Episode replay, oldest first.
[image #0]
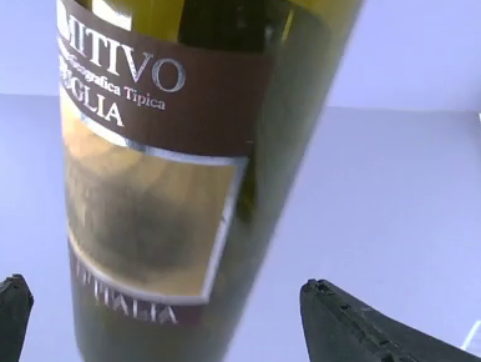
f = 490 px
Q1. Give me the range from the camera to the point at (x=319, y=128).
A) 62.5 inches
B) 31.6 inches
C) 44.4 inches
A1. B

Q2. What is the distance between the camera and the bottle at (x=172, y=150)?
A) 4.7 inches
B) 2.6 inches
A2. A

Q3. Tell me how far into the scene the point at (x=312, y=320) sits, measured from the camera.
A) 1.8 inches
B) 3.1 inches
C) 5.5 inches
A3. C

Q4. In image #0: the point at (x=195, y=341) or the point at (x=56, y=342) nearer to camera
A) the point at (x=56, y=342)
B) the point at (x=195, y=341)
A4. B

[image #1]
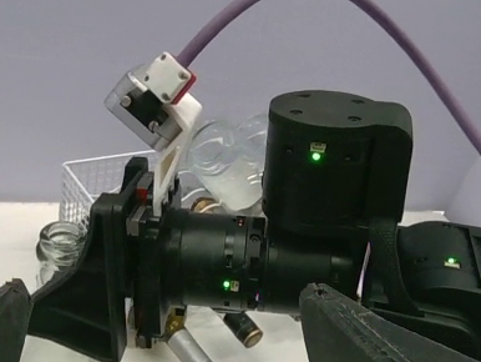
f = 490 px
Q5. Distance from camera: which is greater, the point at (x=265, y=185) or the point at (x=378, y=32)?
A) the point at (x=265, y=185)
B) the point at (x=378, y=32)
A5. B

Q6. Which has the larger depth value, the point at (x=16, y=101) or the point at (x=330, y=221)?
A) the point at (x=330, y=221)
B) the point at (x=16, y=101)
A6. B

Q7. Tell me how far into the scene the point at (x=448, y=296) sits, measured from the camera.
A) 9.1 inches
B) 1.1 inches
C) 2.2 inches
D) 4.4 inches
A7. A

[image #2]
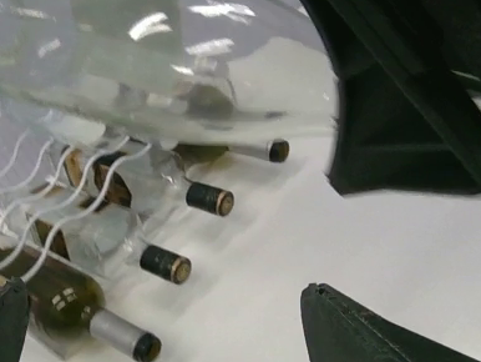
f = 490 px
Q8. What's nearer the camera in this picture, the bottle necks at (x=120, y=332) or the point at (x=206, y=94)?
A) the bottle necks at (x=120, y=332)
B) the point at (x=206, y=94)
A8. B

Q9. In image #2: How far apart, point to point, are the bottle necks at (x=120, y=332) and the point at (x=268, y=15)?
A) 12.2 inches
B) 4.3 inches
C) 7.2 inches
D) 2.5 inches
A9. A

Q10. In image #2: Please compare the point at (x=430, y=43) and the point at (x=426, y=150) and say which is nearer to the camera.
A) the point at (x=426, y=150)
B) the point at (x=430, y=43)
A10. B

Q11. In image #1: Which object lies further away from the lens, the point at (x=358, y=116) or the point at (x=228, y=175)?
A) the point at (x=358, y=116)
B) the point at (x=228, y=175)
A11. B

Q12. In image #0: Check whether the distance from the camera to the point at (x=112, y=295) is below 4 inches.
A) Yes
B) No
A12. B

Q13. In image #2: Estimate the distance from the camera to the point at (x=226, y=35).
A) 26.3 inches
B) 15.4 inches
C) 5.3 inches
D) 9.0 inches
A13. D

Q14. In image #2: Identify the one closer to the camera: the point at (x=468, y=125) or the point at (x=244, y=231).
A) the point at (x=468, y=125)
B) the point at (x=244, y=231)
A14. A

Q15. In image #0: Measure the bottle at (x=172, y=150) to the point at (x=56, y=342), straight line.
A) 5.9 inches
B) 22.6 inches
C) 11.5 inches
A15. B

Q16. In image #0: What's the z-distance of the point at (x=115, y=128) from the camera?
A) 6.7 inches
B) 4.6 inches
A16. B

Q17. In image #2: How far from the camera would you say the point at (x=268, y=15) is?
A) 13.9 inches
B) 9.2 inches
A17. B

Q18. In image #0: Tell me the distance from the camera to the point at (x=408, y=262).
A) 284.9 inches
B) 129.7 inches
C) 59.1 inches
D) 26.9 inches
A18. D

